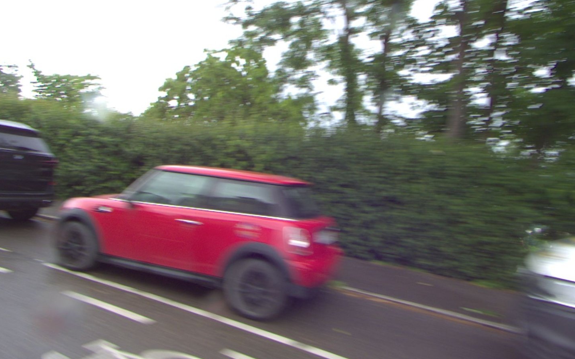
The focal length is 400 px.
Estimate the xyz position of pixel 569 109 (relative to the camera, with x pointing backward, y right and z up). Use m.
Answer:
(-6.42, 4.64, 1.11)

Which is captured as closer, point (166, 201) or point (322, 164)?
point (166, 201)

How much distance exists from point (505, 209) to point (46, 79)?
1859 centimetres

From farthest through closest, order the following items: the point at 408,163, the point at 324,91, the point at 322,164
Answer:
the point at 324,91 > the point at 322,164 > the point at 408,163

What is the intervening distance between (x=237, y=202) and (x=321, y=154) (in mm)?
3569

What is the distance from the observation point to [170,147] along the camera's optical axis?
908 centimetres

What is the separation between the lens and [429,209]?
22.0 ft

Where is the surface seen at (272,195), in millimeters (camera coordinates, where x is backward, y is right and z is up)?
(-4105, -156, -156)

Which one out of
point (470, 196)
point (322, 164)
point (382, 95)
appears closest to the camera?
point (470, 196)

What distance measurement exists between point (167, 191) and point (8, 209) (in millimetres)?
4977

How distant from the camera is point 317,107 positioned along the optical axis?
12627mm

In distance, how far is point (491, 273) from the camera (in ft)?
21.1

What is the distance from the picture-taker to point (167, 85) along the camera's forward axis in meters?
22.0

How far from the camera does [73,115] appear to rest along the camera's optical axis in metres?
10.6

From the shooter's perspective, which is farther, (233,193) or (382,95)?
(382,95)

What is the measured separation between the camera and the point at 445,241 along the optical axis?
21.9 ft

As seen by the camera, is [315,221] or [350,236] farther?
[350,236]

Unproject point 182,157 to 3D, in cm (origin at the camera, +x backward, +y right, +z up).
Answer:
(-902, -237, 49)

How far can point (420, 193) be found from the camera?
6.82 meters

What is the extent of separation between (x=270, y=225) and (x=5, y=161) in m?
4.95

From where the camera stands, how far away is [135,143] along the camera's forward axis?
9.52 metres

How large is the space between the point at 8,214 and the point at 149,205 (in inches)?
195

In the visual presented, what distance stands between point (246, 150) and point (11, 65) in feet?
45.4
